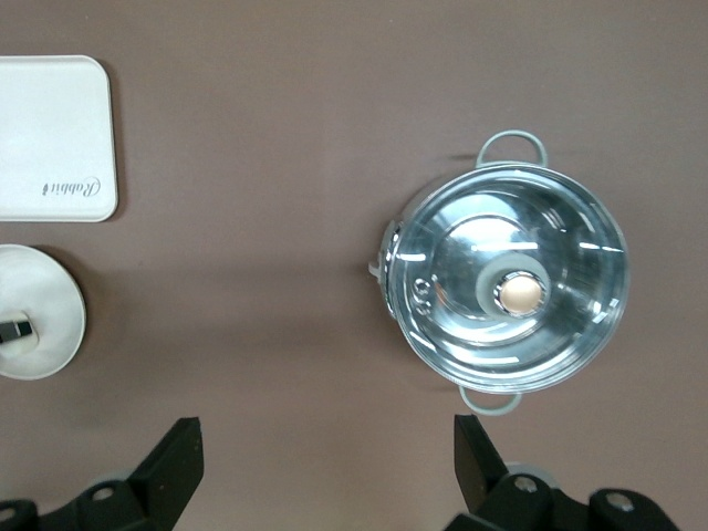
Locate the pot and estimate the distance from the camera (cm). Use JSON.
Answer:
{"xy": [506, 291], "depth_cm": 39.7}

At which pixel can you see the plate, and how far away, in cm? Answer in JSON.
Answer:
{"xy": [39, 326], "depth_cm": 62.8}

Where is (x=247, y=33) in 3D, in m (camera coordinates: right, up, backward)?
(-0.142, 0.302, -0.550)

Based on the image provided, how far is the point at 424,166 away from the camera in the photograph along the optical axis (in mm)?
559

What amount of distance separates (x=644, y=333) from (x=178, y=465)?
0.624 m

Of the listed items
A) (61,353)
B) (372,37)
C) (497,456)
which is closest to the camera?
(497,456)

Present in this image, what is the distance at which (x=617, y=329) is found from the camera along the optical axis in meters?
0.572

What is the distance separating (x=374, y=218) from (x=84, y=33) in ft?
1.501

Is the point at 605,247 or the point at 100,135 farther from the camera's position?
the point at 100,135

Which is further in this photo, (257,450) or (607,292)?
(257,450)

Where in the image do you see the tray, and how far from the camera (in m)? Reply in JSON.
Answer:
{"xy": [55, 137], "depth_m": 0.585}

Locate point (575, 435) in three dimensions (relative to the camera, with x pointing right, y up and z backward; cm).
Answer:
(30.9, -23.7, -59.8)

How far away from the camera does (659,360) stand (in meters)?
0.573

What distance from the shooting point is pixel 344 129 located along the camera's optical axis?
55.9 cm

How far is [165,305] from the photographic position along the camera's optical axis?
61.6 centimetres

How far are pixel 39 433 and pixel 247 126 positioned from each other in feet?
1.891

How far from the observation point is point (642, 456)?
0.595 m

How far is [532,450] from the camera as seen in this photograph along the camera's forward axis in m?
0.606

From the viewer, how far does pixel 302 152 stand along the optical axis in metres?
0.568

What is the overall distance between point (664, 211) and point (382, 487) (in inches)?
21.35
